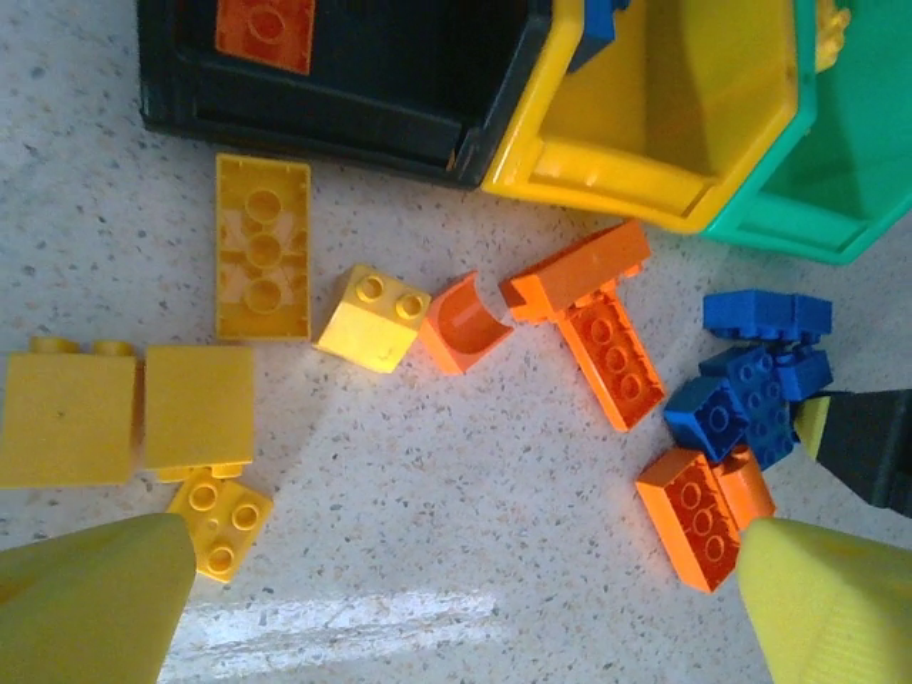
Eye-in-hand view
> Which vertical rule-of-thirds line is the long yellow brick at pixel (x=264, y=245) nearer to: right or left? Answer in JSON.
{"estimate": "left"}
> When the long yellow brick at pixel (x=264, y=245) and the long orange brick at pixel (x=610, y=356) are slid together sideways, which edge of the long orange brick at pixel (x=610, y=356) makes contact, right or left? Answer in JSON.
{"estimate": "left"}
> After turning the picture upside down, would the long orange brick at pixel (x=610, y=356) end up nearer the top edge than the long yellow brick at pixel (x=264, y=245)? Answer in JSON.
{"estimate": "yes"}
